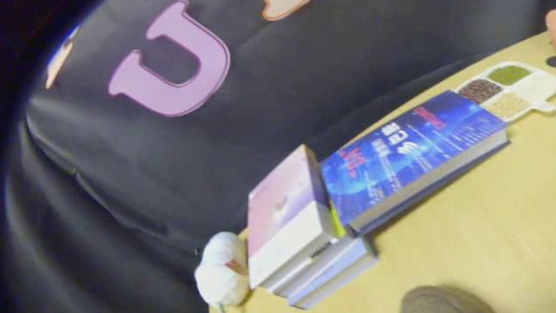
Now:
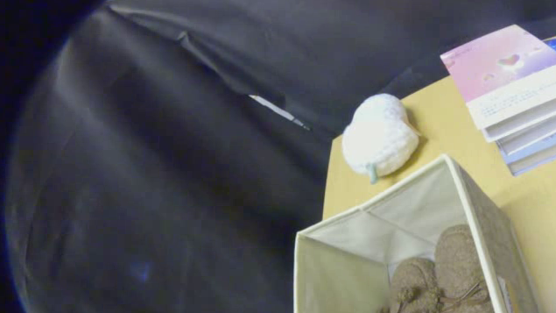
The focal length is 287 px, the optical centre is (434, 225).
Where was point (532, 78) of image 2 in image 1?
[286, 230]
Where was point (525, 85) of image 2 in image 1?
[278, 241]
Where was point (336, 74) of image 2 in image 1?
[197, 204]
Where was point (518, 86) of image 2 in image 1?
[276, 240]
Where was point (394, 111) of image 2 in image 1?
[225, 255]
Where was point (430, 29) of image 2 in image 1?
[256, 151]
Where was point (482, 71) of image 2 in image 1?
[263, 219]
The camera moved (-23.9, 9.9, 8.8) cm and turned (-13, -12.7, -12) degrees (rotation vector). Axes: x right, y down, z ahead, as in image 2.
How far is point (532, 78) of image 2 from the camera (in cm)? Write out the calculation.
Same point in image 1: (286, 230)
Lens distortion: too large to triangulate
Depth ≈ 30.6 cm
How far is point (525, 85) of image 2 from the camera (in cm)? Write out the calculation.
Same point in image 1: (278, 241)
Lens distortion: too large to triangulate
Depth ≈ 30.7 cm
